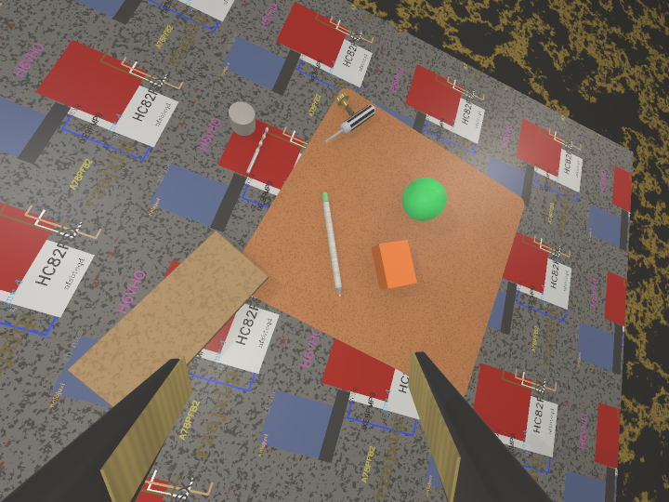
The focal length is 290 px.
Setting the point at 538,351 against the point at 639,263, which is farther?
the point at 639,263

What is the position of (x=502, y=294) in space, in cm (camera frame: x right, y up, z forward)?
(24.4, -6.3, 41.6)

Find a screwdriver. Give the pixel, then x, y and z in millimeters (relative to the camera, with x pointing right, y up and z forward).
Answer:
(354, 121), at (27, 178, 392)

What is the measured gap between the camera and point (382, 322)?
36.5 centimetres

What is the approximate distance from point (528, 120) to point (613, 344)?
0.388 m

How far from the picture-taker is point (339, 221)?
1.233 ft

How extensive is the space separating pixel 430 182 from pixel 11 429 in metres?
0.497

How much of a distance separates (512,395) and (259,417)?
0.335 m

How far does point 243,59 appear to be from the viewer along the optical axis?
38.7 cm

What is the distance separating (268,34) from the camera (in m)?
0.403

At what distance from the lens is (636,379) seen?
1.285 meters

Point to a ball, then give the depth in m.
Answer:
[424, 199], 0.352 m

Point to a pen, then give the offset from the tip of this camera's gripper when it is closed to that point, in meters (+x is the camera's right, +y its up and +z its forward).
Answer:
(332,243), offset (0.008, 0.047, 0.271)

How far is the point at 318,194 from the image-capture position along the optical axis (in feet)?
1.233

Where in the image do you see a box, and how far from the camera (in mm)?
(171,320), 290 mm

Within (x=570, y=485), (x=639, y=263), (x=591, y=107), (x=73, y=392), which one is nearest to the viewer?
(x=73, y=392)

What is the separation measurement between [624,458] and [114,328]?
1875 millimetres

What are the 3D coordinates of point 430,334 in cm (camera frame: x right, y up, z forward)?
(12.7, -11.0, 37.7)

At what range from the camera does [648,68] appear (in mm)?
1738

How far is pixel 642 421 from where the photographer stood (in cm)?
125.1

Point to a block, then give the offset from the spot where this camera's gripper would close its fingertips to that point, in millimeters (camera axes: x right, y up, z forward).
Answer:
[393,264], offset (84, 21, 265)

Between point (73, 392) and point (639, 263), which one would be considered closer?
point (73, 392)

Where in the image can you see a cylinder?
(242,118)
